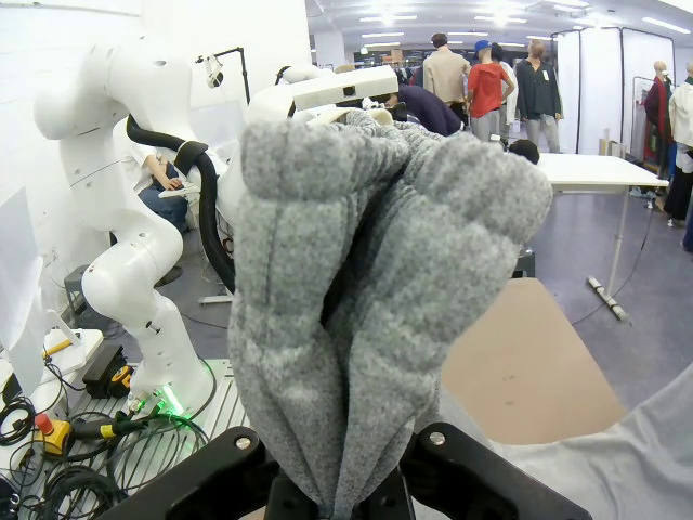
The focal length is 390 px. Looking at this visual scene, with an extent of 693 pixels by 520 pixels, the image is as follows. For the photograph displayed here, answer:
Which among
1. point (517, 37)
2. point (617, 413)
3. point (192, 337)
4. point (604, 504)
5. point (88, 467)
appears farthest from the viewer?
point (517, 37)

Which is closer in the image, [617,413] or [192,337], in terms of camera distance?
[617,413]

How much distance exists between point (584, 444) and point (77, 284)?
2.99 metres

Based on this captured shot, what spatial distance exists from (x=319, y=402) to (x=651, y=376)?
215.2cm

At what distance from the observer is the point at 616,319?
1.93m

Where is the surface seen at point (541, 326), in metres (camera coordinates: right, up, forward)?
(0.380, -0.110, 0.695)

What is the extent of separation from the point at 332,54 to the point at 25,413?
5.04m

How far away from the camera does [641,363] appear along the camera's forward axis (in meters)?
1.58

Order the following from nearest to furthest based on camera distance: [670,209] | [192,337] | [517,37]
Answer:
[192,337] < [670,209] < [517,37]

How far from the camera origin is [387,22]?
4.35 meters

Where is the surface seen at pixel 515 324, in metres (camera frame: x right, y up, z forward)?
(0.332, -0.106, 0.718)

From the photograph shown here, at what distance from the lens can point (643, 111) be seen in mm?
3271

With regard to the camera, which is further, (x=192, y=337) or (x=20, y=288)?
(x=192, y=337)

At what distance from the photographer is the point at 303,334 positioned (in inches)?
2.63

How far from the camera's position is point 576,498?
36.6cm

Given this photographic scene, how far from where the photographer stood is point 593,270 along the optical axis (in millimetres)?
2421

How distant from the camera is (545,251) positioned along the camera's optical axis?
277.3 centimetres

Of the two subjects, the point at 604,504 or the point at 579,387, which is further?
the point at 579,387

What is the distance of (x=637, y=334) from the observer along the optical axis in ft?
5.85

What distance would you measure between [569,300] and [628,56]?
3.50 meters

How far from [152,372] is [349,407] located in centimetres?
79.1

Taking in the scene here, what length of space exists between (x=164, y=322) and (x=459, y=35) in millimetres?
5273

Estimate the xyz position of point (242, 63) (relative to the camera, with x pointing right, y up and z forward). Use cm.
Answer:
(-67.6, 133.4, 223.2)
